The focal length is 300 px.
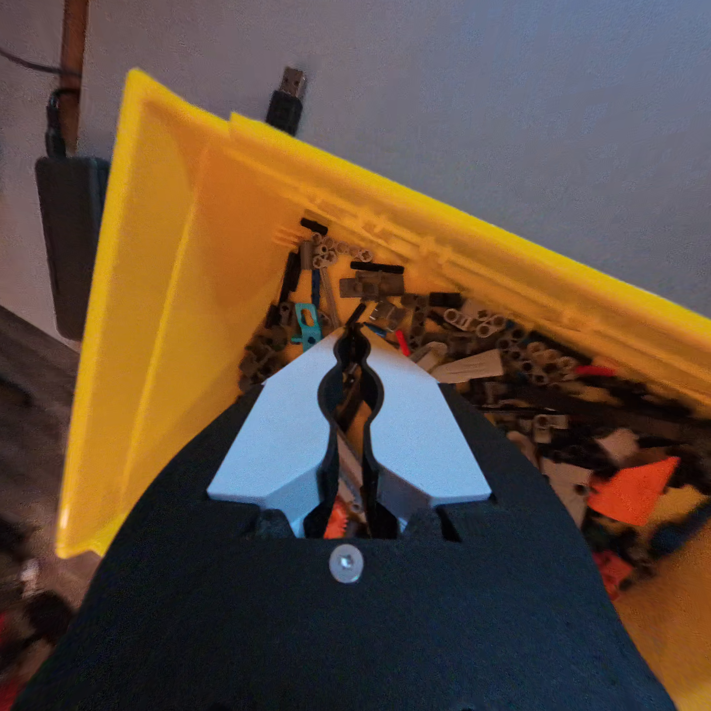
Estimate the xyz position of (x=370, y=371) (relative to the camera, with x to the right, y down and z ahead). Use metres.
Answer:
(0.005, 0.006, 0.102)

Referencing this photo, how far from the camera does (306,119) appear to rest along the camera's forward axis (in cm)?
17.0

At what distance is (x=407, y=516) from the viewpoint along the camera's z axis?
0.231ft

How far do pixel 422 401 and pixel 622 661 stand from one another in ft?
0.19

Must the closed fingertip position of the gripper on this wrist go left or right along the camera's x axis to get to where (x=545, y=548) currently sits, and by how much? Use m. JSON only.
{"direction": "right", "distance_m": 0.036}

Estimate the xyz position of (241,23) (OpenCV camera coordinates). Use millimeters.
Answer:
(-64, -188, 169)

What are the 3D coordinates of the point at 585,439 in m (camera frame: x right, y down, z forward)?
(0.114, 0.042, 0.148)

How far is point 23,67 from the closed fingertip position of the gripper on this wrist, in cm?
31.7

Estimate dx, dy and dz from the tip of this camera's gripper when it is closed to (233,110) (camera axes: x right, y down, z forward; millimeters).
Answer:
(-73, -134, 27)

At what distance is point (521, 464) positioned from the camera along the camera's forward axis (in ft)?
0.23

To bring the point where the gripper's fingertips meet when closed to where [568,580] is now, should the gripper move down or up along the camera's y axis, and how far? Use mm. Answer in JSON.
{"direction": "down", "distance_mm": 53}

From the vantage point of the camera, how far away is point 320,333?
17.8 cm

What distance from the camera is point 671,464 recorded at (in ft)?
0.46

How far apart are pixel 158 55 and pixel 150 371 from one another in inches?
7.97

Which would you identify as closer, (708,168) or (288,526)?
(288,526)

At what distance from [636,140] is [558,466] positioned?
0.512 feet

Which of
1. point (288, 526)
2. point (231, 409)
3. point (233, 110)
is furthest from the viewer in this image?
point (233, 110)

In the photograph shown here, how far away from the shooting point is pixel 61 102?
21.5 centimetres

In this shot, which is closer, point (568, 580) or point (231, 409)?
point (568, 580)

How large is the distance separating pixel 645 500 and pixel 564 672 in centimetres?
15.7

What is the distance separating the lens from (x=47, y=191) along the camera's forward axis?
0.21 meters

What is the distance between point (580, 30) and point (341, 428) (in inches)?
8.96

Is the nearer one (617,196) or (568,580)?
(568,580)

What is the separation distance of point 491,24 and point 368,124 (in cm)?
6.7

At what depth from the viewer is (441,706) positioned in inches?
1.46

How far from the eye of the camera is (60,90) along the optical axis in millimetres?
209

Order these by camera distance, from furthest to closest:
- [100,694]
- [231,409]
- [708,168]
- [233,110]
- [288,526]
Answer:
[233,110]
[708,168]
[231,409]
[288,526]
[100,694]
